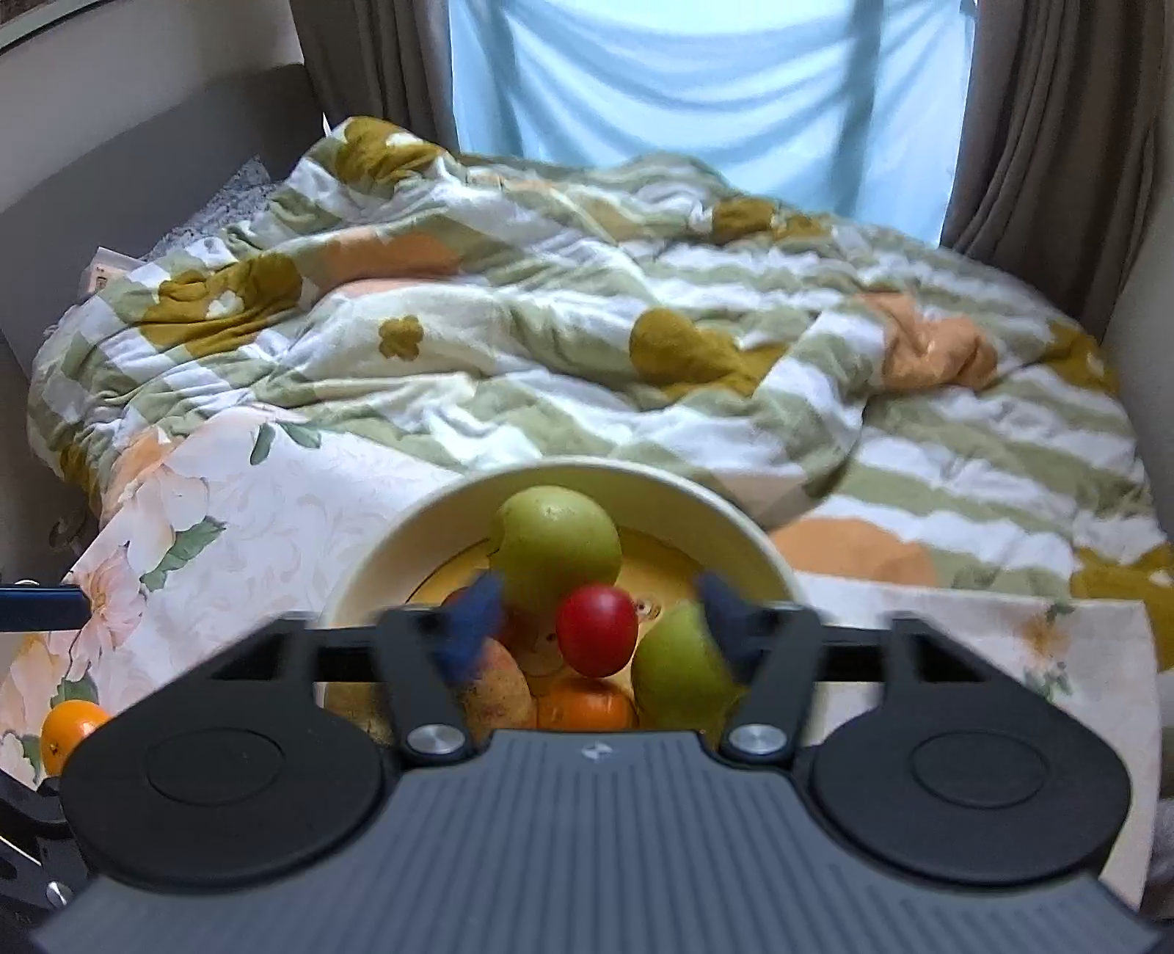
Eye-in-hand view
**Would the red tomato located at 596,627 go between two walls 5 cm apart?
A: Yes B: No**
A

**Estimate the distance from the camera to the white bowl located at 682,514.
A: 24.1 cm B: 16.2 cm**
A

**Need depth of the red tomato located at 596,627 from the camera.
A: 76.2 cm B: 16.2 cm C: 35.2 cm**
B

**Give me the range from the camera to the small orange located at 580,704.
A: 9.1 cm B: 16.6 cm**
B

